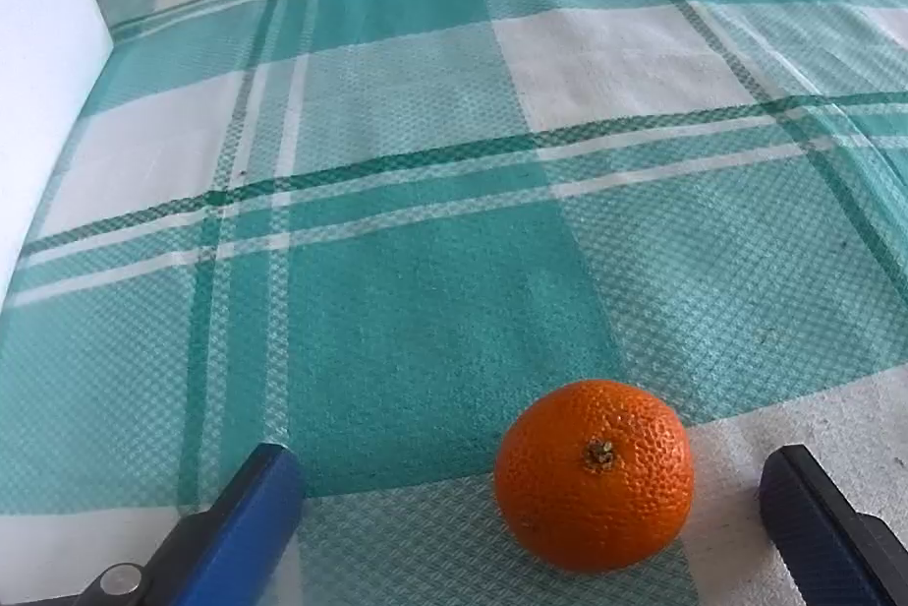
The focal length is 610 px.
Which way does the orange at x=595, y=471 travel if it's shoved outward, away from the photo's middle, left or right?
right
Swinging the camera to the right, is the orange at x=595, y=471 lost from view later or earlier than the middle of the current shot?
later
